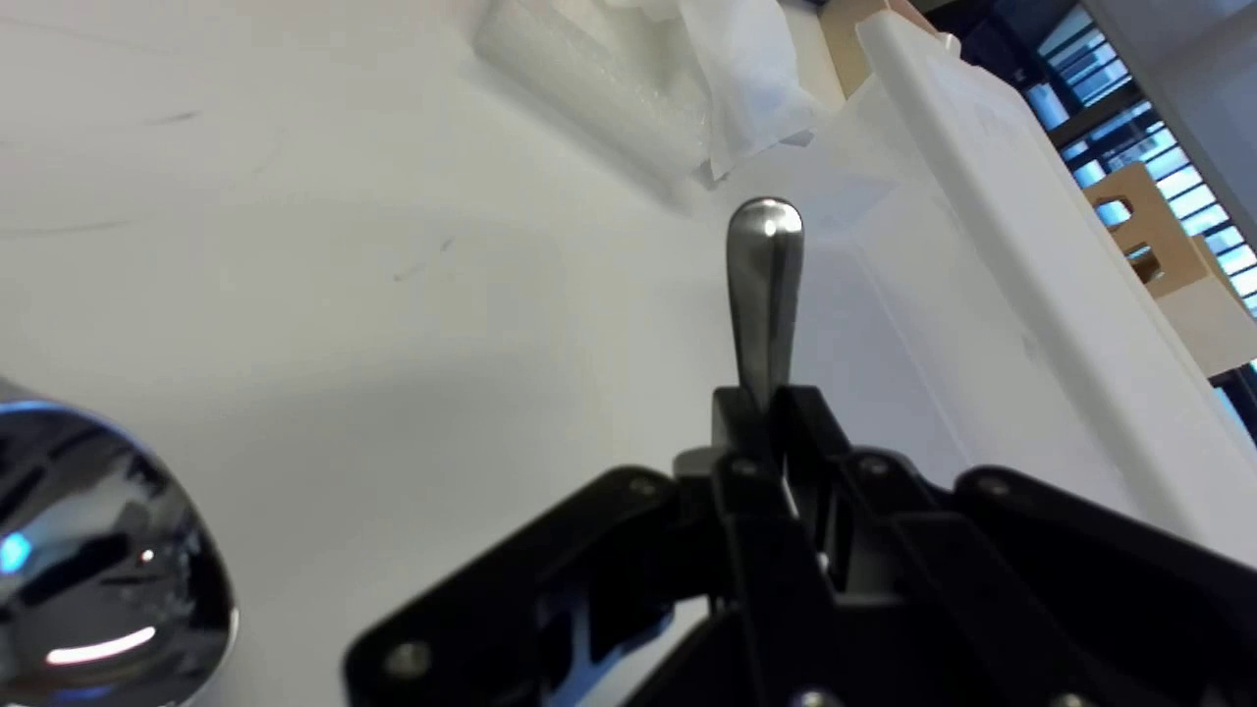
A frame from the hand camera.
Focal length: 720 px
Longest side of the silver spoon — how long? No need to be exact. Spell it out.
five centimetres
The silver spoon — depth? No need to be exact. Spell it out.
seventeen centimetres
